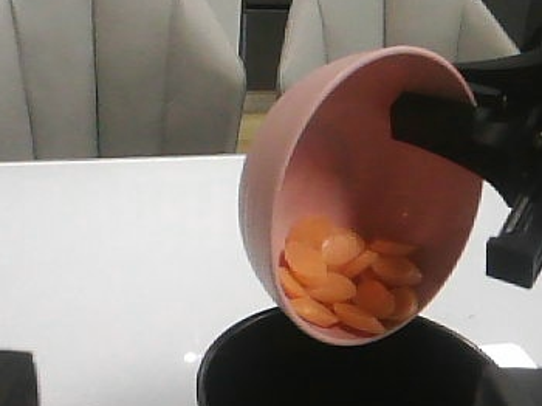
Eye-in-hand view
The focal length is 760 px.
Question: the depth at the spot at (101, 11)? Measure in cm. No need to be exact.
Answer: That's 132 cm.

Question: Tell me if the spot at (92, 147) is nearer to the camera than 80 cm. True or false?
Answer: false

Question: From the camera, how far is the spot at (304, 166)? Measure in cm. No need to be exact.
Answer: It's 38 cm away.

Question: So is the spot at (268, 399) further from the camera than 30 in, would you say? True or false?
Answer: false

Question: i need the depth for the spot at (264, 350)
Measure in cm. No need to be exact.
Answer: Roughly 46 cm.

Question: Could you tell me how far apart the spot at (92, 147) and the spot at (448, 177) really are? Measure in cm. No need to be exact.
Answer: Approximately 107 cm.

